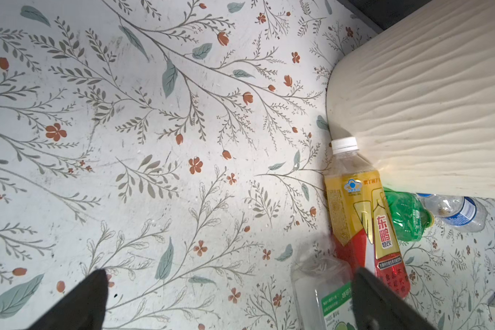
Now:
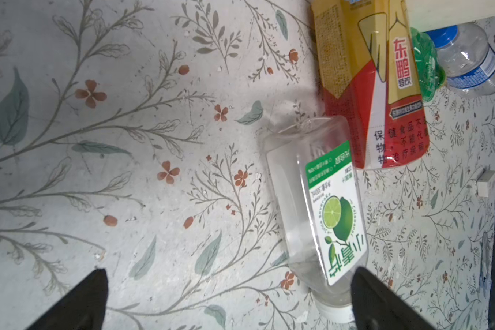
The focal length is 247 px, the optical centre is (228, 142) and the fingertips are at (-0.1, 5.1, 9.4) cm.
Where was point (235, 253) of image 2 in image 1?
out of view
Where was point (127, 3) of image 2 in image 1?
[222, 195]
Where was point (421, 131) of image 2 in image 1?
[402, 278]
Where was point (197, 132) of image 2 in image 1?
[252, 268]
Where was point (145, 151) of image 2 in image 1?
[223, 281]
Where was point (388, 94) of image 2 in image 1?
[375, 252]
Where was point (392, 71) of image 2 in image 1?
[377, 237]
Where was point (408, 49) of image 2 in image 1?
[387, 222]
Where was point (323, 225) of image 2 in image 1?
out of view
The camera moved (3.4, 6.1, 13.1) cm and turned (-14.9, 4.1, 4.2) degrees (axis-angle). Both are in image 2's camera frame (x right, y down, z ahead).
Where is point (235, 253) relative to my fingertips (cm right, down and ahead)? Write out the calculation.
In image 1: out of view, so can't triangulate
Depth ≈ 19.2 cm
Right of the camera ≈ 0.6 cm
Down from the camera ≈ 8.1 cm
From the fingertips = (right, down, depth) − fingertips = (0.6, 8.1, 19.2) − (-0.1, 5.1, 9.4) = (0.7, 3.0, 9.8) cm
Between the fingers? no
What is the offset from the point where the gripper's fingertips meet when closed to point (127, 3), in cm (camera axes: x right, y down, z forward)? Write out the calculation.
In image 1: (222, 195)
Lens distortion: small, but non-square pixels can throw off triangulation
Depth ≈ 14.6 cm
Right of the camera ≈ -5.9 cm
Down from the camera ≈ -7.7 cm
From the fingertips = (right, down, depth) − fingertips = (-5.9, -7.7, 14.6) − (-0.1, 5.1, 9.4) = (-5.8, -12.8, 5.2) cm
Between the fingers? no
